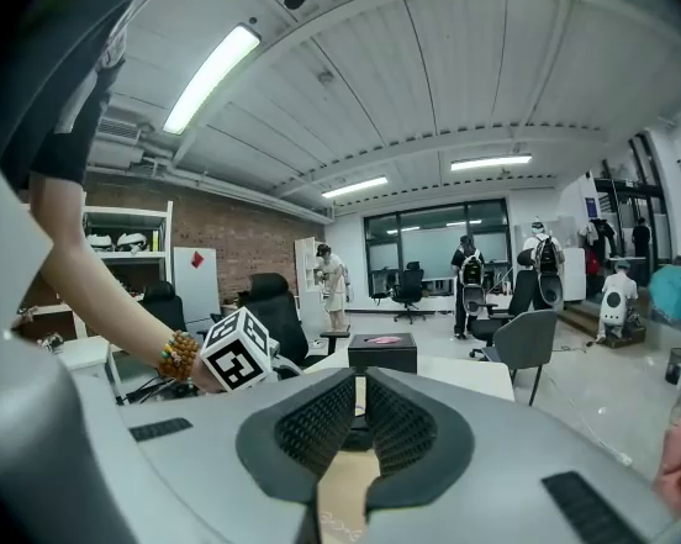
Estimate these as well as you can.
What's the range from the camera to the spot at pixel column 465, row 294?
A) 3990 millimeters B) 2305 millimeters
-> B
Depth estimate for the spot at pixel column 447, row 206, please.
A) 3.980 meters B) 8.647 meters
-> A
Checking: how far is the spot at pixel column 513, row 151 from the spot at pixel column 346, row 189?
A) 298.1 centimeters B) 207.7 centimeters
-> A
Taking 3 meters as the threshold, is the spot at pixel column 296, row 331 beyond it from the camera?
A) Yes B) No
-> B
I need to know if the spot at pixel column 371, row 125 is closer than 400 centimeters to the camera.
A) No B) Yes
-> B
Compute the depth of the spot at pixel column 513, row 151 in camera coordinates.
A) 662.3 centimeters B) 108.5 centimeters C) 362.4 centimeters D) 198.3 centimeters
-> D
